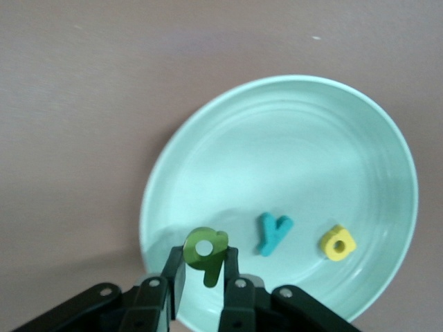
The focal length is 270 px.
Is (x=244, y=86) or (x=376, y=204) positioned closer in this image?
(x=244, y=86)

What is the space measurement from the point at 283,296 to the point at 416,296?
0.719ft

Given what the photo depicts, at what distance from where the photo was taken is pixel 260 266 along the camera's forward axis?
0.209m

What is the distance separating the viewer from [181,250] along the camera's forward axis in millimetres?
156

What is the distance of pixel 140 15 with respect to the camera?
0.167 meters

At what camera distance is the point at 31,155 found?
173 millimetres

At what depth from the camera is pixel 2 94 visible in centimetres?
16.4

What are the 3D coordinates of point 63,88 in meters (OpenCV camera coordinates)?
(-0.101, -0.050, 0.169)

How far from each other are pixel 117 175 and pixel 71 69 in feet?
0.239

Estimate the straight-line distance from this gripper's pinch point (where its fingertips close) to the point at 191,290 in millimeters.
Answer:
46

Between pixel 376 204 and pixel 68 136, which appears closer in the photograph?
pixel 68 136

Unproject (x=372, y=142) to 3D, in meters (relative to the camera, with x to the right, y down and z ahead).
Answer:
(0.108, -0.018, 0.192)

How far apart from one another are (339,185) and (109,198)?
0.557ft

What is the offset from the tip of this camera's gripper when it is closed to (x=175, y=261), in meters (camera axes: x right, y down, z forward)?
(-0.015, -0.010, -0.022)

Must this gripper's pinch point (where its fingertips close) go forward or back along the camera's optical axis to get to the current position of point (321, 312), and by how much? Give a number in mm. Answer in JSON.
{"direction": "back", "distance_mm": 66}

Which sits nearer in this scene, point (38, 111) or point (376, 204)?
point (38, 111)

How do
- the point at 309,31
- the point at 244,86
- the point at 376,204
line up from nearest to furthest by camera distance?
the point at 244,86 → the point at 309,31 → the point at 376,204

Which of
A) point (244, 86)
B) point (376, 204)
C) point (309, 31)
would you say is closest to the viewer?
point (244, 86)

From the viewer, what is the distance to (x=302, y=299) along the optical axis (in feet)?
0.345

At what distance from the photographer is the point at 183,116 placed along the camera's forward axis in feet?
0.601

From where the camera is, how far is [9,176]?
173 millimetres

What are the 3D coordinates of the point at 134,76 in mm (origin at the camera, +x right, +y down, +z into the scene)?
(-58, -59, 174)

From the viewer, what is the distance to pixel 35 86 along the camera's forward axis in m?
0.166

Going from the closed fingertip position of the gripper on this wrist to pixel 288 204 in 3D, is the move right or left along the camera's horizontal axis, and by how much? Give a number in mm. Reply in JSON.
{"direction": "right", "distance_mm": 61}

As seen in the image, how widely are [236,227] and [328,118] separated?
0.102 m

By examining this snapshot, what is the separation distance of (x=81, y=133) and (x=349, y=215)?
206mm

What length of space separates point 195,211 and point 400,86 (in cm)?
18.3
